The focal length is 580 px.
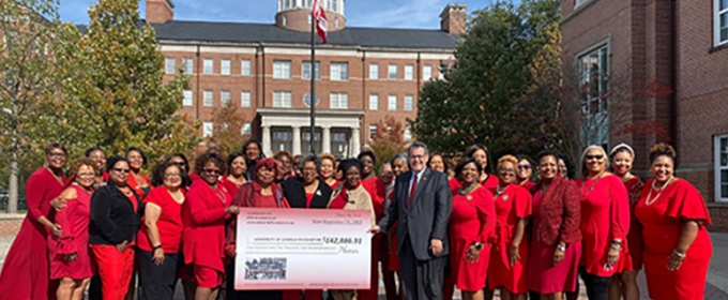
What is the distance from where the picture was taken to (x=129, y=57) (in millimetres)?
19641

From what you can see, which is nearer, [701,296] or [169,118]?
[701,296]

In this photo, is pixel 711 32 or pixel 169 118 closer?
pixel 711 32

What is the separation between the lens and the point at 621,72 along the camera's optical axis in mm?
20297

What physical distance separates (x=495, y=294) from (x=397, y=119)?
179ft

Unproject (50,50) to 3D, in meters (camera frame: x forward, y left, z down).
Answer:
(19.42, 10.44, -3.30)

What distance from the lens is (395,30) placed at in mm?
68938

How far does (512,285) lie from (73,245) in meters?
4.68

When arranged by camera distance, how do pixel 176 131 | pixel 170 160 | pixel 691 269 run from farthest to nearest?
1. pixel 176 131
2. pixel 170 160
3. pixel 691 269

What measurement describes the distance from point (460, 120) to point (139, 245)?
23.9 metres

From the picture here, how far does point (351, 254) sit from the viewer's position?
21.3 ft

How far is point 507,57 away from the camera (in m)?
29.6

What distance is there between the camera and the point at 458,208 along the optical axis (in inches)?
250

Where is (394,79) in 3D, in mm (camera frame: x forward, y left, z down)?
(63719, -3339, -7673)

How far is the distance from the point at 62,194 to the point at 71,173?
0.35 meters

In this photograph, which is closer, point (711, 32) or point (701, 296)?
point (701, 296)

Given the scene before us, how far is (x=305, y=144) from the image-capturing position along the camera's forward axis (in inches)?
2413

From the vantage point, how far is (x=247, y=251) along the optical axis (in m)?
6.26

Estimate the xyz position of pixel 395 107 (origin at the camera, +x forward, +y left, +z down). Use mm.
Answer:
(63344, -3436, -4600)

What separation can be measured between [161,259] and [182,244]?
27cm

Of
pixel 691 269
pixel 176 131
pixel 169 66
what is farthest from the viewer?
pixel 169 66

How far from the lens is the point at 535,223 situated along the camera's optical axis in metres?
6.17

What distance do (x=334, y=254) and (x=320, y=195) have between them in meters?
0.82
